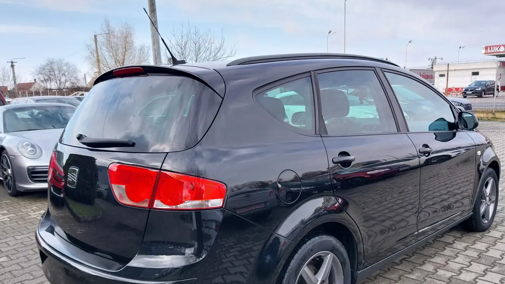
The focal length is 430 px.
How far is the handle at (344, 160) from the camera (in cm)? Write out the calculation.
Endpoints: (332, 160), (355, 158)
True size ≈ 12.3 cm
Size in pixels = √((355 − 332)² + (160 − 158)²) = 23 px
Distance from the camera = focal length × true size ÷ size in pixels = 430 × 12.3 ÷ 23 = 230.0 cm
